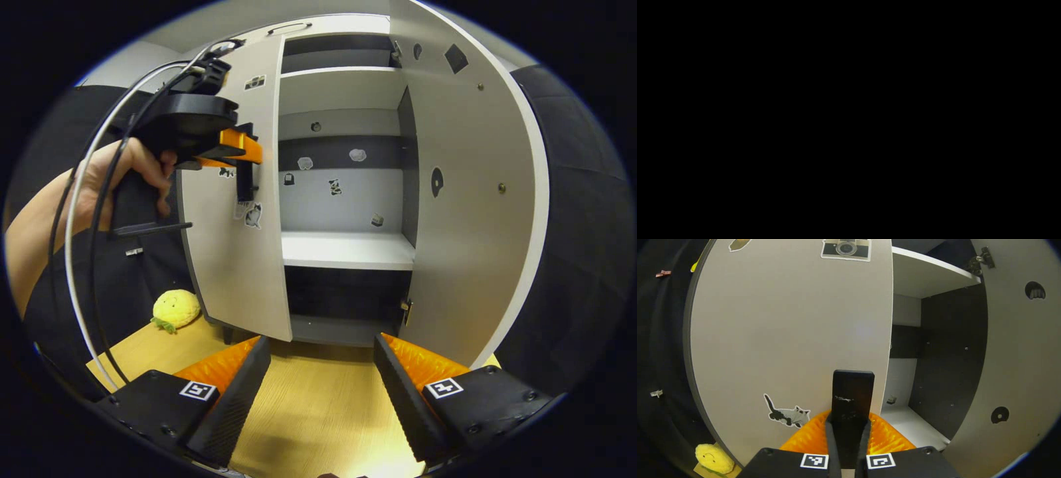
What distance is the surface at [844, 353] from the camera at? (in mm) No need to be exact.

150 mm

What distance separates the surface at [767, 431] from the camera? (in mm) No need to be exact.

161 mm

The surface at [852, 423] and the surface at [936, 320]: which of them is farther from the lens?

the surface at [936, 320]

